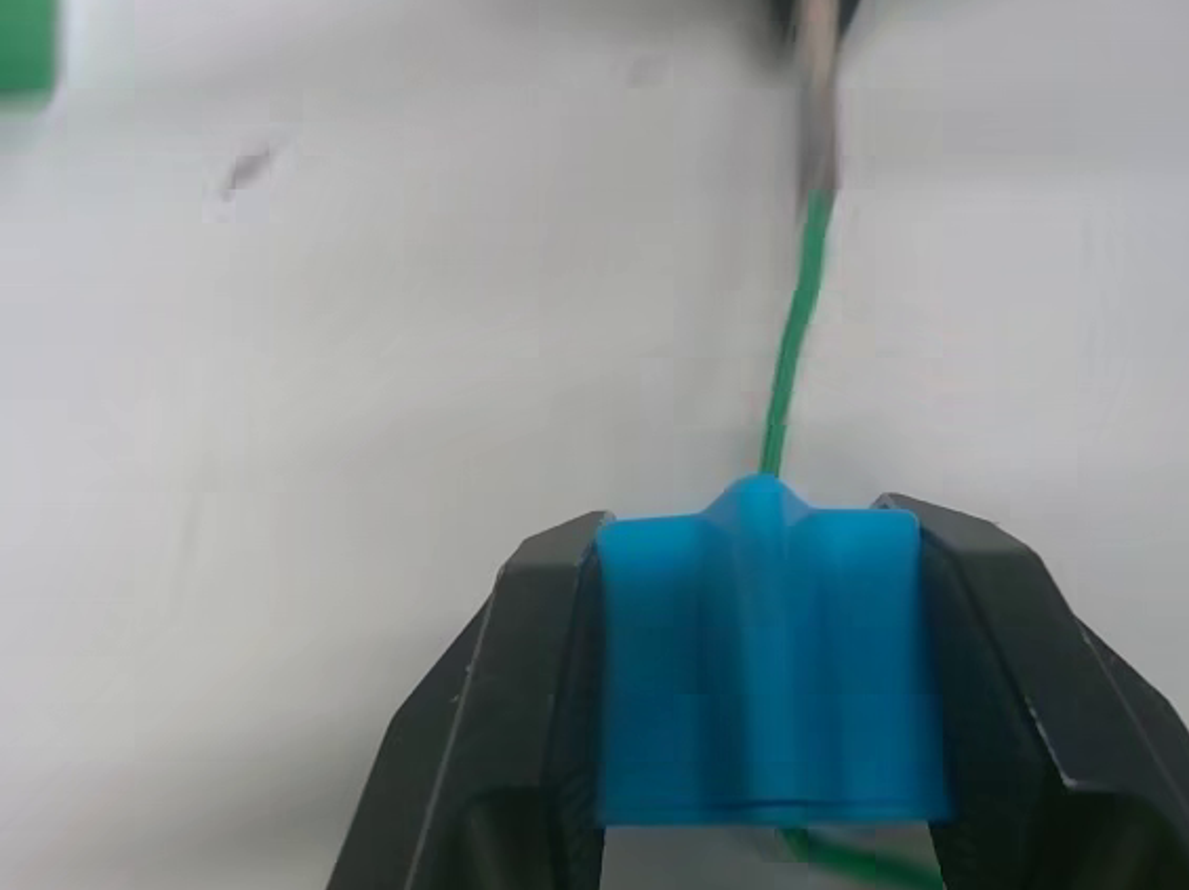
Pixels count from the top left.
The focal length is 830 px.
For the blue block at <769, 684>, the width is 3.0 centimetres.
As far as I can tell, the blue block at <769, 684> is 7.1 centimetres from the camera.
